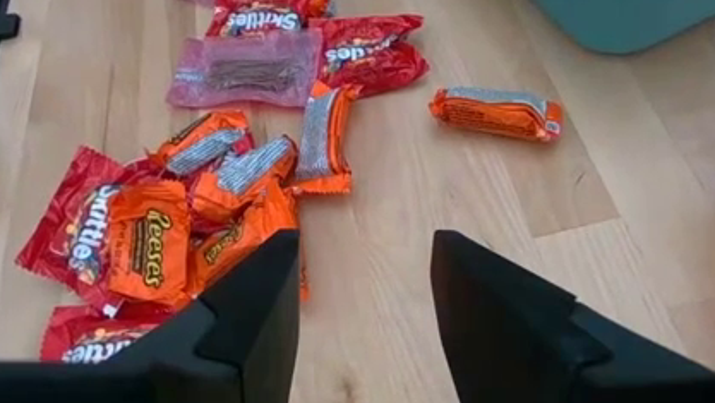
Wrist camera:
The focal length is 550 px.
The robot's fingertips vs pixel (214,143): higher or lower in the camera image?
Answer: lower
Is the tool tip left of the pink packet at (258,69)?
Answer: no
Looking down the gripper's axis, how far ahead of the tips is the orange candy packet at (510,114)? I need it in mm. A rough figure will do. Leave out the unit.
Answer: 213
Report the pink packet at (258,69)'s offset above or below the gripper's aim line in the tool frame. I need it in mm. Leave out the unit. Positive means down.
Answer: 29
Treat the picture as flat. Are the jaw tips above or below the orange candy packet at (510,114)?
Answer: below
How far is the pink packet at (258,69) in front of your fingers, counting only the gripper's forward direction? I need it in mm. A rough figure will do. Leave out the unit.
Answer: 298
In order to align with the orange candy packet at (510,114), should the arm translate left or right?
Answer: right
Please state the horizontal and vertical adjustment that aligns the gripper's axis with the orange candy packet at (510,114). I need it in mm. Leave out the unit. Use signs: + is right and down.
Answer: [102, 37]
